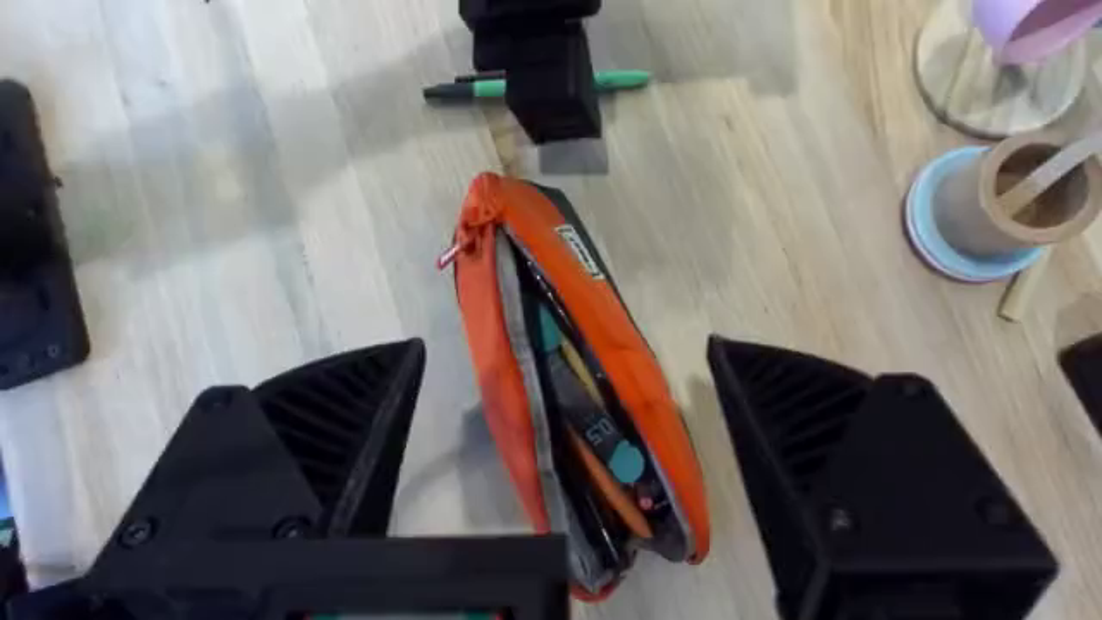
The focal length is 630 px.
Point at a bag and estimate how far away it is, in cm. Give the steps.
Pixel: (582, 419)
Endpoints: (479, 176), (638, 548)
Apparent span = sqrt((638 - 479)**2 + (548 - 176)**2) = 405 px
True span ~ 21.2 cm
Depth = focal length * true span / apparent span = 630 * 21.2 / 405 = 33.0 cm
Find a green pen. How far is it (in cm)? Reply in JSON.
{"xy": [610, 80], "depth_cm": 40.0}
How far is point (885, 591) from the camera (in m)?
0.10
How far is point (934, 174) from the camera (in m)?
0.38
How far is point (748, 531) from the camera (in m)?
0.37
